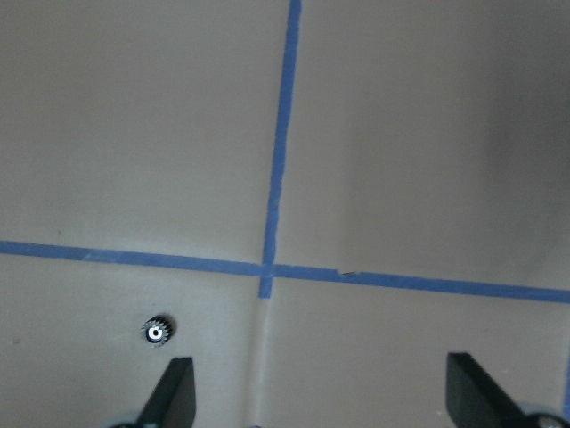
(1) How far is the small black toothed bearing gear from where the fingertips are?
[A] 84.7 centimeters [B] 20.0 centimeters [C] 52.3 centimeters [D] 32.3 centimeters
Solution: B
